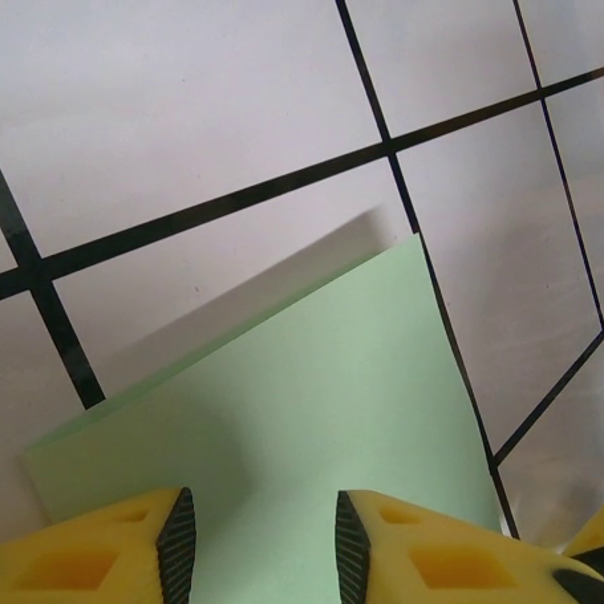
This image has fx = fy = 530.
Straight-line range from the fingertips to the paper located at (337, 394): 39 mm.
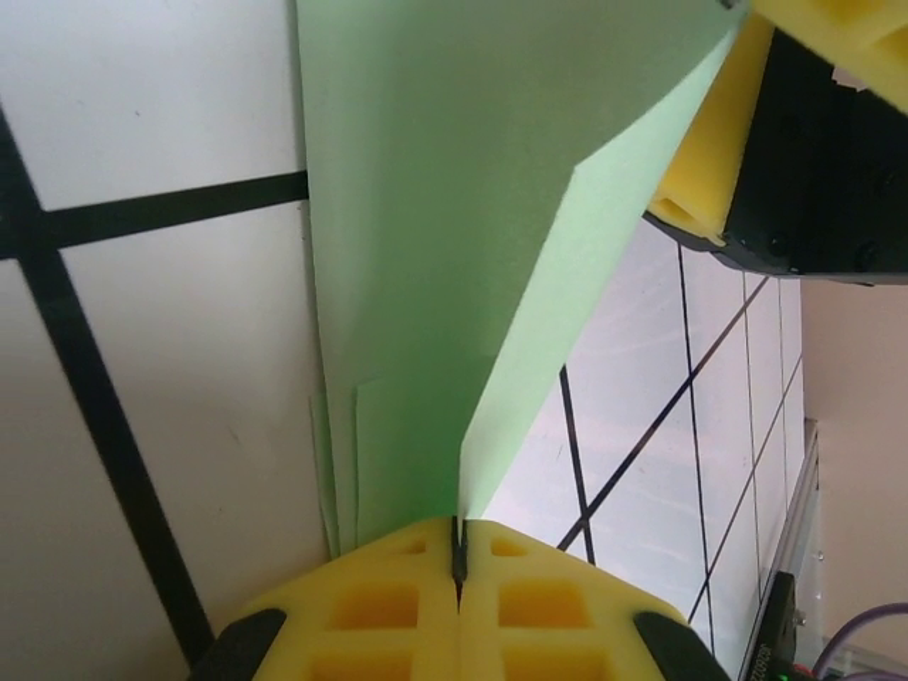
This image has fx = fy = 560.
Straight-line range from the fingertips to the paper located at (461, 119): 67 mm.
